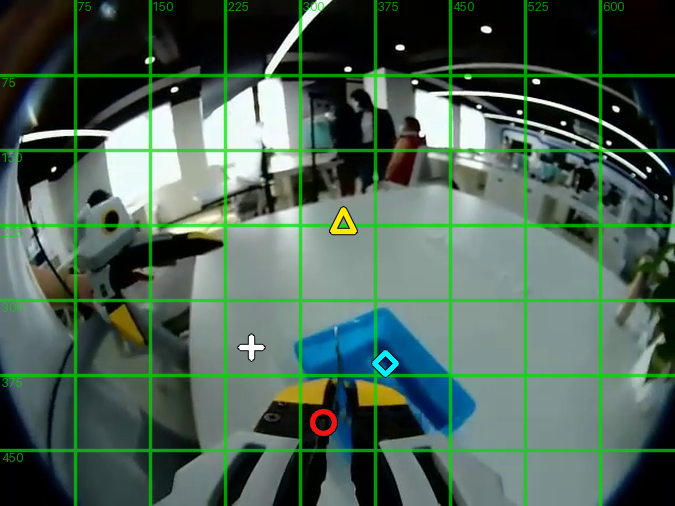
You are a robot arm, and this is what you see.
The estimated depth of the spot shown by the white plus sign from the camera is 29.3 centimeters.
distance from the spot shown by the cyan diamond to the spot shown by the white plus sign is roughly 18.8 centimeters
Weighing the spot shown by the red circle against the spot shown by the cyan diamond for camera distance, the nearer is the spot shown by the red circle.
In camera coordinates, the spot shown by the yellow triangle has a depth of 66.5 centimeters.
